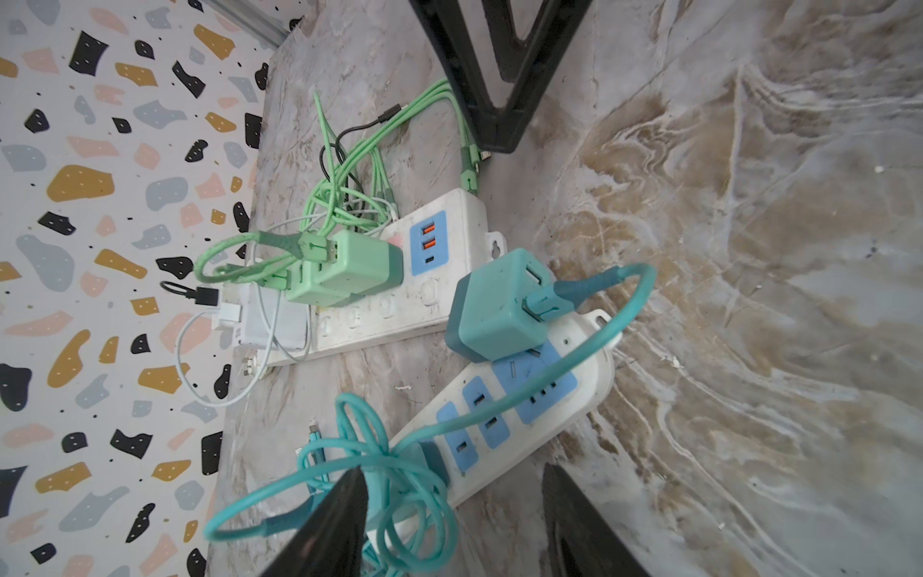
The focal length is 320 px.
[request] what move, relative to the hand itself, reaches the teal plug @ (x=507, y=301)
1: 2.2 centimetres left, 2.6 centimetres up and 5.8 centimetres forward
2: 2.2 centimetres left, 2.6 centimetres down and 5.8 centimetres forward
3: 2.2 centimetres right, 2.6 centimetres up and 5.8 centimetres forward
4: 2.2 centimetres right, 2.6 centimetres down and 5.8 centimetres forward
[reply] 3
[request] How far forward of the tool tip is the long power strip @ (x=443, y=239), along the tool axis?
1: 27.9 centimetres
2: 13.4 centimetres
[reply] 2
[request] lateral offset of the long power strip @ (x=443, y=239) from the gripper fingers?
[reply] 0.8 centimetres left
